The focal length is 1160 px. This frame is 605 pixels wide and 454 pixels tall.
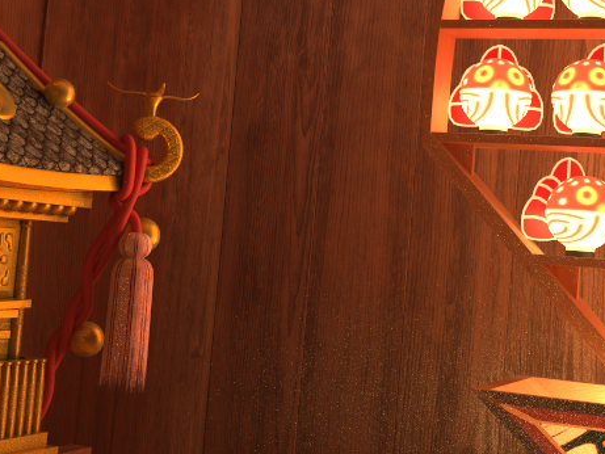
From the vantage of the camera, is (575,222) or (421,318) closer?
(575,222)

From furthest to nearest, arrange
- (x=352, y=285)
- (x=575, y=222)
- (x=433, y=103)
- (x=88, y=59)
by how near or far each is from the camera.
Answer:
1. (x=352, y=285)
2. (x=88, y=59)
3. (x=433, y=103)
4. (x=575, y=222)

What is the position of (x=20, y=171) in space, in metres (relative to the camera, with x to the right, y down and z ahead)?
(-0.36, -0.07, 1.52)

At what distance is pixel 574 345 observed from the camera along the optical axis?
2.71 m

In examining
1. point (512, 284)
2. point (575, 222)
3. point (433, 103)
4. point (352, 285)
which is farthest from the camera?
point (352, 285)

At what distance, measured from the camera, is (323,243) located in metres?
3.00

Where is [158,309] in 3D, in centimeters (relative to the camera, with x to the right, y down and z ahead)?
(-35, 20, 287)

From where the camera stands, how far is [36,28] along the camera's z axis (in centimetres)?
238

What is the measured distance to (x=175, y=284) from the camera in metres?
2.93

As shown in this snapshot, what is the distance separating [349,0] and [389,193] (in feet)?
1.70

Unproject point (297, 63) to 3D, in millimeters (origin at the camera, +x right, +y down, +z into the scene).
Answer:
(-13, -432, 3058)

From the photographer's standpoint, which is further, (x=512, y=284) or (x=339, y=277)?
(x=339, y=277)

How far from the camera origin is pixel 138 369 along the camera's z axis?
173 cm

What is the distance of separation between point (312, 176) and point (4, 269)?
4.72ft

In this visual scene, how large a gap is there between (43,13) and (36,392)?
3.21ft

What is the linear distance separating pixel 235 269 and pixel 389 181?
489 mm

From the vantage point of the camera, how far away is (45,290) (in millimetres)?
2456

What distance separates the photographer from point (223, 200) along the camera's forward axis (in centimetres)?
312

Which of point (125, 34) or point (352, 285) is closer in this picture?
point (125, 34)

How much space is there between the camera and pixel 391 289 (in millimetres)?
2913

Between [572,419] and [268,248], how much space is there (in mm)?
1264

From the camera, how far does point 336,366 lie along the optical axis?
297 centimetres

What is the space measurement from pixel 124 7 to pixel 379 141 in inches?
28.7
